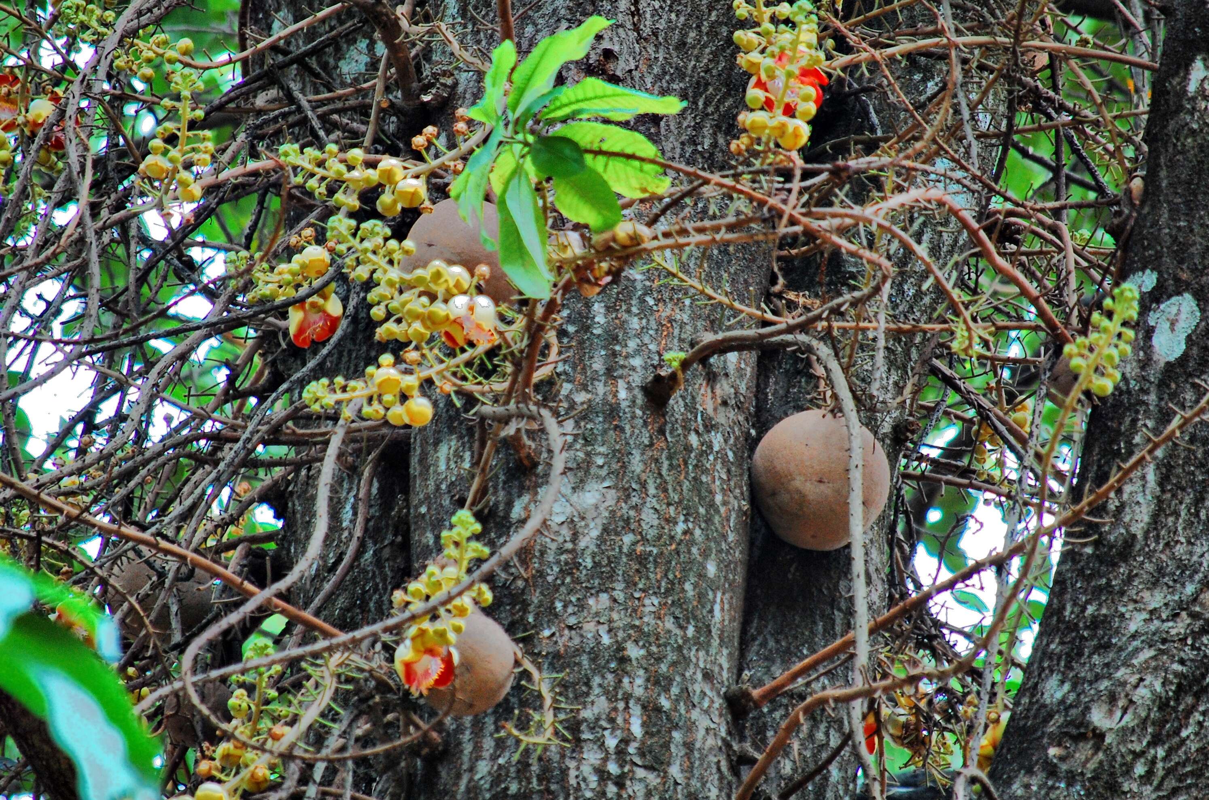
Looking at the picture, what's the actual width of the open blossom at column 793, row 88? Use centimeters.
Something like 9.7 centimeters.
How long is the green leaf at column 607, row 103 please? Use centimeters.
It measures roughly 16.2 centimeters.
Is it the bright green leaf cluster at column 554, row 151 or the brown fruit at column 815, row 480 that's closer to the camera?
It's the bright green leaf cluster.
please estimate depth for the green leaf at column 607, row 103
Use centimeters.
Roughly 208.0 centimeters.
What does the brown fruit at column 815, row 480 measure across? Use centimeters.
Around 19.8 centimeters across.
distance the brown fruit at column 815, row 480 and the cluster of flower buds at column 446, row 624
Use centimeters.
They're about 77.9 centimeters apart.
